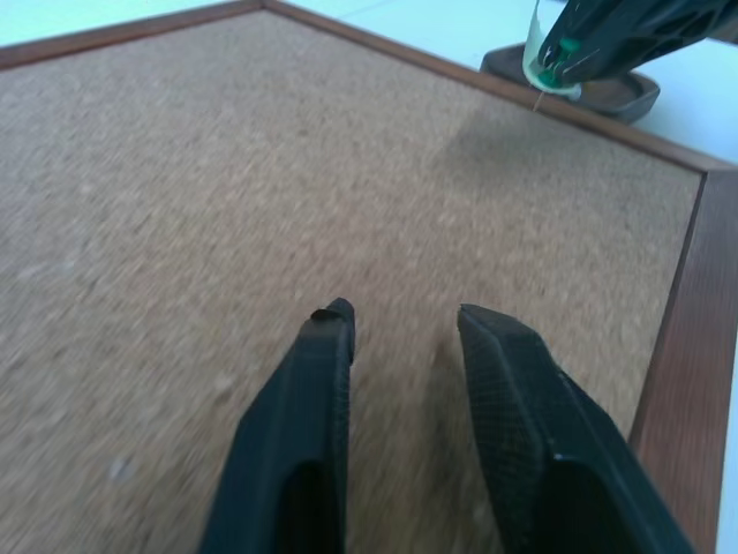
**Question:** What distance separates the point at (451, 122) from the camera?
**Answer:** 20.2 centimetres

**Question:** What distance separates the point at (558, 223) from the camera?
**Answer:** 15.7 centimetres

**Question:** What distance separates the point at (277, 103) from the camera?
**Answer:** 19.5 centimetres

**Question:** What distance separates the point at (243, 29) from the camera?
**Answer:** 25.7 centimetres

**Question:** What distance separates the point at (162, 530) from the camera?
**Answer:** 7.8 centimetres

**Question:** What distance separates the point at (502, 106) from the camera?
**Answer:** 22.2 centimetres

